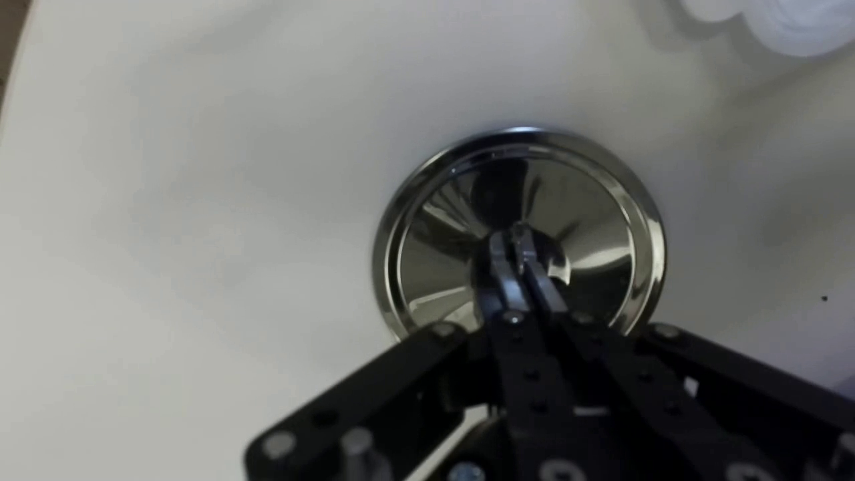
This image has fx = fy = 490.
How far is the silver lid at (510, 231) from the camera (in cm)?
16.3
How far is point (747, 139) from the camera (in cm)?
15.5
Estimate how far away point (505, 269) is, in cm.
16.1
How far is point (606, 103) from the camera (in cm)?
15.3
